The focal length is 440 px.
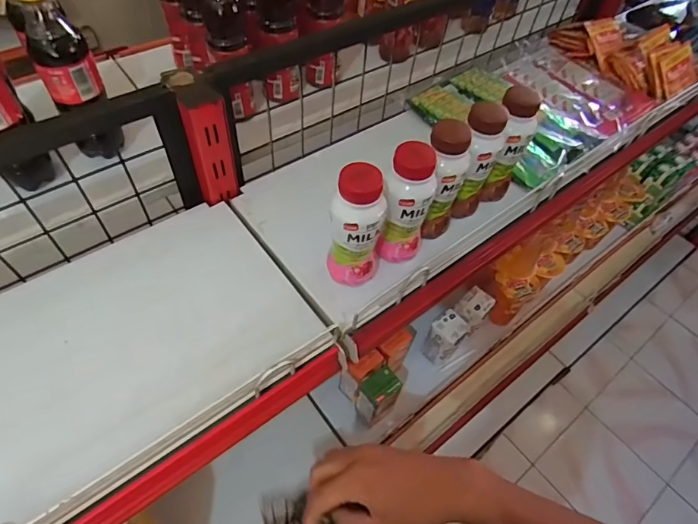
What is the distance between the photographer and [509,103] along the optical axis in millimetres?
486

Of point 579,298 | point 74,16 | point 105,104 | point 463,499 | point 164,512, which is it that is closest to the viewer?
point 463,499

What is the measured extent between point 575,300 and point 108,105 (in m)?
1.222

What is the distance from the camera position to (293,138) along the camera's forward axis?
634 mm

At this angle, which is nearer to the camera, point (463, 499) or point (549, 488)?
point (463, 499)

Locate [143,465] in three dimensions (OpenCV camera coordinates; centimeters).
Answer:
(-17.2, 17.0, 36.8)

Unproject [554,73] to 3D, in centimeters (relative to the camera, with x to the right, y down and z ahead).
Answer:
(34.3, -31.6, 74.8)

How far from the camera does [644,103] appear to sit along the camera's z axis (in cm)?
69.8

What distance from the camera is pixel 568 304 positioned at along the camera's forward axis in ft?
4.115

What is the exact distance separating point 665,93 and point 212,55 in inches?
27.01

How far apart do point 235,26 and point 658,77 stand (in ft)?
2.100

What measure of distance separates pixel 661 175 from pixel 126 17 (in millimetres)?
2405

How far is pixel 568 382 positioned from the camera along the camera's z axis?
1.548m

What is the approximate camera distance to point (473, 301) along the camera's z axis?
0.717 meters

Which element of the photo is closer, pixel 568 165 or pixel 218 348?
pixel 218 348

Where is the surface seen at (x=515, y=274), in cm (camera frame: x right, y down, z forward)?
(27.4, 2.1, 73.8)

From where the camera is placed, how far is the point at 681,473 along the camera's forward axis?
1498 mm

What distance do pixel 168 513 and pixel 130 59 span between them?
68.7cm

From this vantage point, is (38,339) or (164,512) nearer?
(38,339)

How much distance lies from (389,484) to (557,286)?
64.7 centimetres

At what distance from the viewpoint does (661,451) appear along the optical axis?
1518 mm

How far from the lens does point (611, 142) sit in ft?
2.081

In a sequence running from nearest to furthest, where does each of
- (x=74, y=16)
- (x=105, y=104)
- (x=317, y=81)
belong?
(x=105, y=104), (x=317, y=81), (x=74, y=16)
